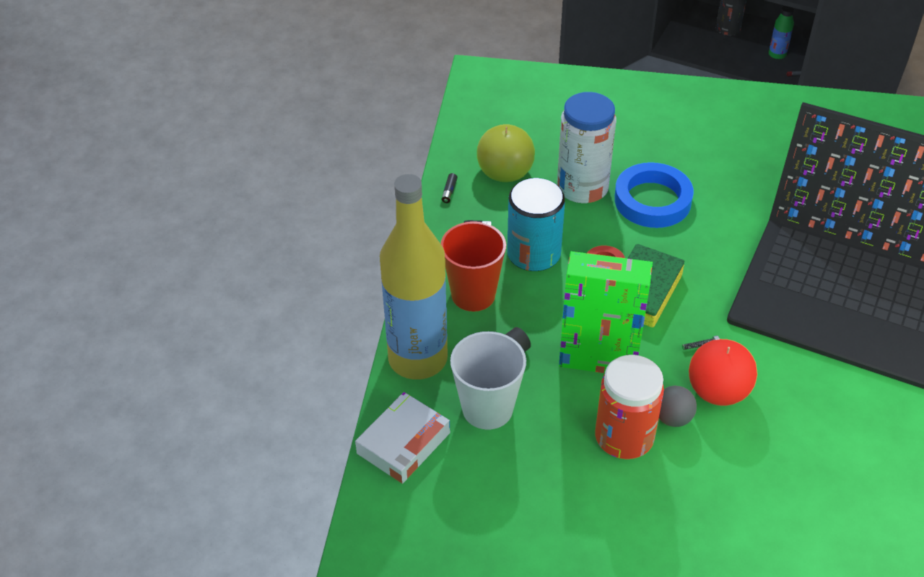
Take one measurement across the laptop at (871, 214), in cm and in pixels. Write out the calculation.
Real size ~ 30.6 cm
Opposite edges: (824, 356), (900, 128)
Size in the image = sqrt((900 - 824)**2 + (356 - 128)**2) = 240 px
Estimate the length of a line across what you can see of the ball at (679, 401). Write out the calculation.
Real size ~ 4.8 cm
Opposite edges: (675, 426), (682, 386)
Size in the image = sqrt((682 - 675)**2 + (426 - 386)**2) = 41 px
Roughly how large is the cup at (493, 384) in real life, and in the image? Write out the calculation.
Real size ~ 11.5 cm
Opposite edges: (480, 332), (504, 424)
Size in the image = sqrt((504 - 480)**2 + (424 - 332)**2) = 95 px
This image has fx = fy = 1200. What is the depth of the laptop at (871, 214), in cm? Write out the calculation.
Distance from the camera = focal length * real size / size in the image = 1200 * 30.6 / 240 = 153.0 cm
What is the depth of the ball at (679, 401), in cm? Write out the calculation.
Distance from the camera = focal length * real size / size in the image = 1200 * 4.8 / 41 = 140.5 cm
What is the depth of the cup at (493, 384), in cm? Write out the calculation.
Distance from the camera = focal length * real size / size in the image = 1200 * 11.5 / 95 = 145.3 cm
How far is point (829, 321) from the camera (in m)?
1.55
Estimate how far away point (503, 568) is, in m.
1.33
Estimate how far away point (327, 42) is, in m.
3.21
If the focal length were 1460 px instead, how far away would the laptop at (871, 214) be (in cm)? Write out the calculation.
Distance from the camera = focal length * real size / size in the image = 1460 * 30.6 / 240 = 186.2 cm
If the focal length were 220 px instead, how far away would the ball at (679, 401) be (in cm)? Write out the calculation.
Distance from the camera = focal length * real size / size in the image = 220 * 4.8 / 41 = 25.8 cm
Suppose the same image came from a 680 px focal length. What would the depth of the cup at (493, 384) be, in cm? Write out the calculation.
Distance from the camera = focal length * real size / size in the image = 680 * 11.5 / 95 = 82.3 cm
